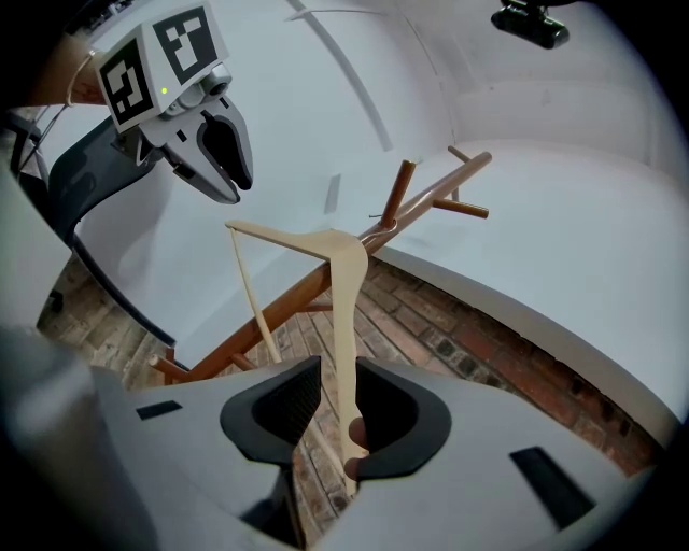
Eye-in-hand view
Operator: In the actual world, the spot at pixel (321, 153) is how far from the spot at pixel (315, 203)?
(A) 66.5 centimetres (B) 14.3 centimetres (C) 30.9 centimetres (D) 143.3 centimetres
Robot: C
Operator: Depth to the spot at pixel (441, 238), please.
(A) 39.9 centimetres (B) 81.3 centimetres
Robot: A
Operator: I'd like to know which is nearer the camera: the spot at pixel (315, 203) or the spot at pixel (405, 267).
(A) the spot at pixel (405, 267) (B) the spot at pixel (315, 203)
Robot: A
Operator: Give the depth of the spot at pixel (478, 242) relative to the camera.
(A) 32.2 centimetres (B) 89.2 centimetres (C) 53.6 centimetres
Robot: A
